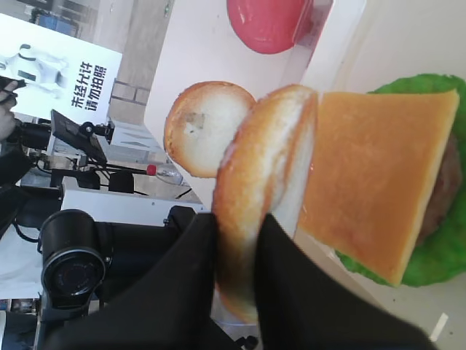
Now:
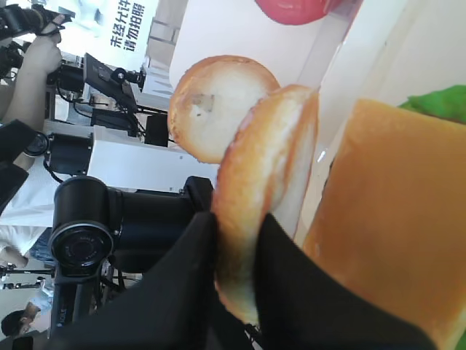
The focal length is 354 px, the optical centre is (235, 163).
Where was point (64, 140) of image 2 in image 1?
[32, 192]
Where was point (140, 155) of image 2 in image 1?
[112, 203]
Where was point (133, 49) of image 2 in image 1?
[95, 108]
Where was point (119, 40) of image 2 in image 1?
[80, 100]
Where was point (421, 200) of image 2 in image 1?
[387, 152]
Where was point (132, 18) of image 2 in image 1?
[94, 79]
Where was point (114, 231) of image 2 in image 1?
[106, 258]
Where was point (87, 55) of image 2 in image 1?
[53, 111]
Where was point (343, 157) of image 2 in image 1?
[323, 140]
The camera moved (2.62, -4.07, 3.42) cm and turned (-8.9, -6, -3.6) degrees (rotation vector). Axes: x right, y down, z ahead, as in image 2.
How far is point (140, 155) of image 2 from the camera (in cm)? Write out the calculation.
Same point in image 1: (112, 203)
Lens distortion: small
Corrected for the turn = (112, 203) rotated by (8.9, 6, 3.6) degrees = (152, 141)
Parallax in y = 141 − 155 = -14 px
Pixels from centre = 141 − 163 = -22 px
Depth = (focal length × move down − pixels from centre × move ahead) ÷ parallax = (354 × (-4.07) − (-22) × 3.42) ÷ (-14) = (-1440.78 − (-75.24)) ÷ (-14) = -1365.54 ÷ (-14) = 97.5 cm
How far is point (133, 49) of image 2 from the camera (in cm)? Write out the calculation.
Same point in image 1: (95, 108)
Lens distortion: small
Corrected for the turn = (95, 108) rotated by (8.9, 6, 3.6) degrees = (137, 45)
Parallax in x = 137 − 133 = 4 px, too small to triangulate
Depth by eye ≈ 284.0 cm
